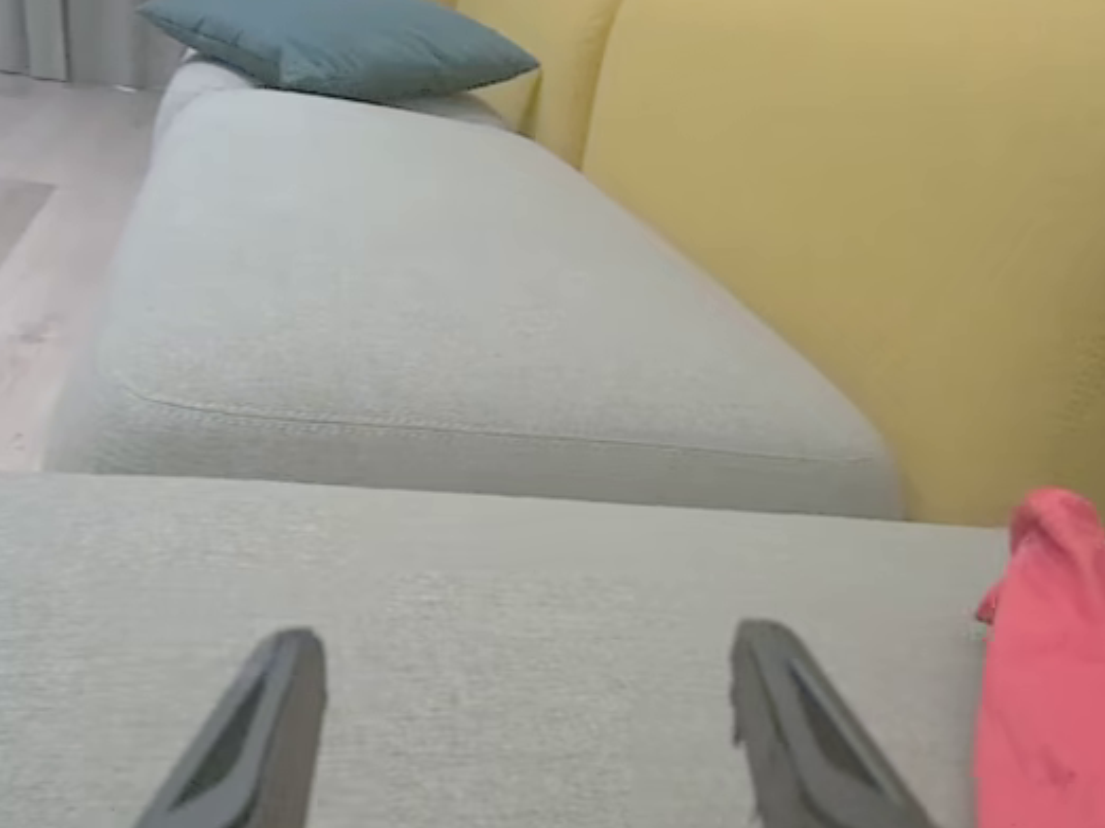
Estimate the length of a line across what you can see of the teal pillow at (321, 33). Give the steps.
Real size ~ 65.2 cm
Edges: (143, 7), (536, 66)
Apparent size = sqrt((536 - 143)**2 + (66 - 7)**2) = 397 px
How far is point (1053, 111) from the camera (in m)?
0.669
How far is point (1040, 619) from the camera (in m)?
0.341
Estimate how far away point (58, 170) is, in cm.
228.1
